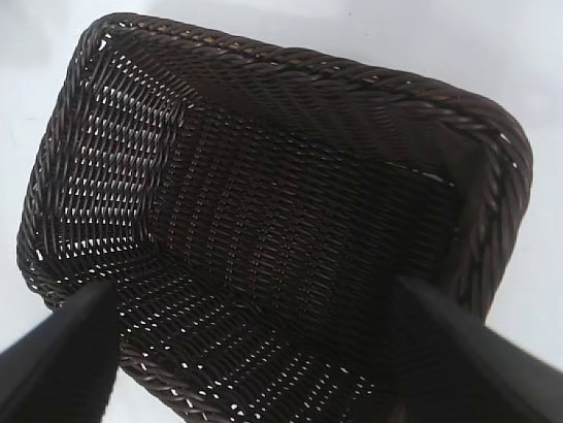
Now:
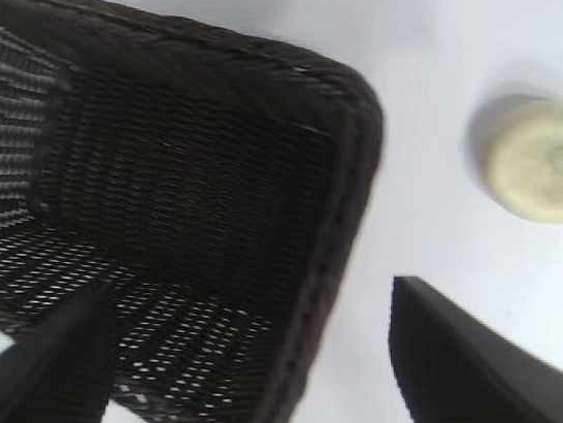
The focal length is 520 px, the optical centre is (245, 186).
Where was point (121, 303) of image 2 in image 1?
[219, 341]
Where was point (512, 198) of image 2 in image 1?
out of view
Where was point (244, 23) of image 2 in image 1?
hidden
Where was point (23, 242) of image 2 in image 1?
[129, 268]
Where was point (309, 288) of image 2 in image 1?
hidden
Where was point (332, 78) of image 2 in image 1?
[471, 111]
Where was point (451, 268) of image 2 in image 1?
out of view
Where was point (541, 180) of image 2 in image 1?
out of view
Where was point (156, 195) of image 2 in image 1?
[259, 234]
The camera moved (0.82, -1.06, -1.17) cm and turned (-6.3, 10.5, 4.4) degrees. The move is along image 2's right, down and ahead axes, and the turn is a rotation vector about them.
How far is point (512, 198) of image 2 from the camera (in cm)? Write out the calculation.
Match in image 1: out of view, so can't triangulate
Depth by eye ≈ 27.5 cm
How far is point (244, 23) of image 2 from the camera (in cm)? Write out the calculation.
Match in image 1: hidden, so can't triangulate
Depth by eye ≈ 33.4 cm
